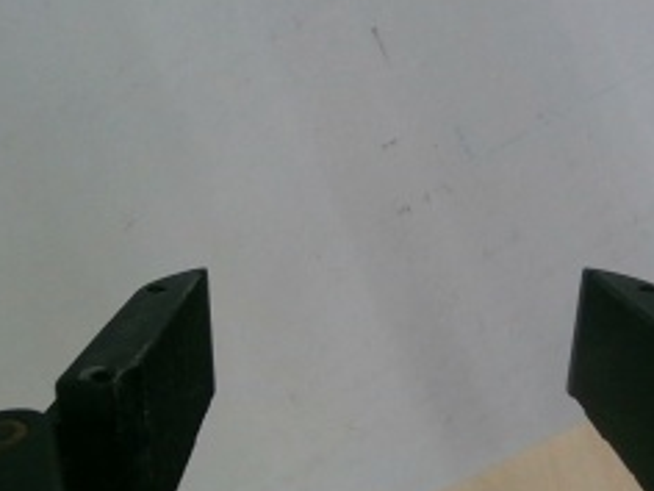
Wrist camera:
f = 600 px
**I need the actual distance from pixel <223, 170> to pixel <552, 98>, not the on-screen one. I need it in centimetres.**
13.7 cm

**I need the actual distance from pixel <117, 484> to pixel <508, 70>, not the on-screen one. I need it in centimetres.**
22.3 cm

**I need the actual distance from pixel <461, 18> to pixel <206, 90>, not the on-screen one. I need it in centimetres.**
10.6 cm

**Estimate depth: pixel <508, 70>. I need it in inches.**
9.6 in

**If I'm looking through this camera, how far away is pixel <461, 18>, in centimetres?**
24.3 cm

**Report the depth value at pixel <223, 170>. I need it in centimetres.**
24.7 cm

